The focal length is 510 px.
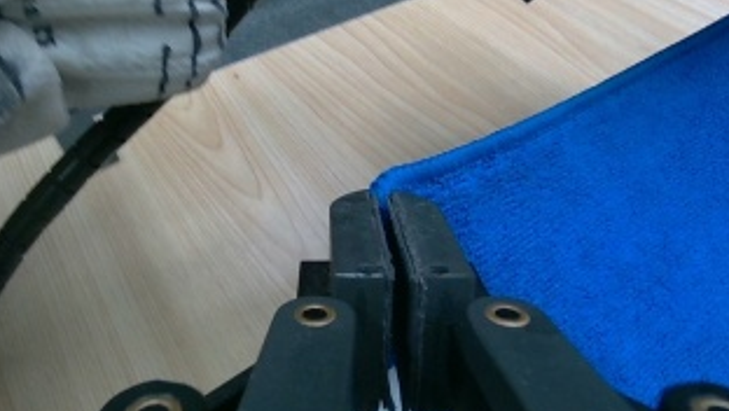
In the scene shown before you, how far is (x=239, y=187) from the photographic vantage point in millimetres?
238

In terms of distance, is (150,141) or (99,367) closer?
(99,367)

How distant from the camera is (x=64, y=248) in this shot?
0.692 feet

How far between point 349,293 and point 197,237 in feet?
0.52

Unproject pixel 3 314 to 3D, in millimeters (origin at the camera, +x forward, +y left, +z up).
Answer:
(191, 142, -43)

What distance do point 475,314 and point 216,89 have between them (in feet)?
0.82

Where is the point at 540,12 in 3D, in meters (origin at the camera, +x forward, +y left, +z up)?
(0.353, -0.121, 0.133)

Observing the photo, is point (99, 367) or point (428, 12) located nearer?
point (99, 367)

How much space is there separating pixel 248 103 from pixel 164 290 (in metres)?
0.12

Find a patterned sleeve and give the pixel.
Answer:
[17,15]

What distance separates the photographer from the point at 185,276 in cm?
20.6

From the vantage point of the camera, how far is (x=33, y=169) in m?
0.24

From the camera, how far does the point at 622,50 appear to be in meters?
0.33

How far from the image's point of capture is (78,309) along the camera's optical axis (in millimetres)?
194

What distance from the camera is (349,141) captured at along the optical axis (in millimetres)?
263

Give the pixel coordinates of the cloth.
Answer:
(660, 225)

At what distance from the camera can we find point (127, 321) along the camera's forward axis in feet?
0.63

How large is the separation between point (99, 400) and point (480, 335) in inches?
6.33

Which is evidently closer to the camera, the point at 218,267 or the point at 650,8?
the point at 218,267
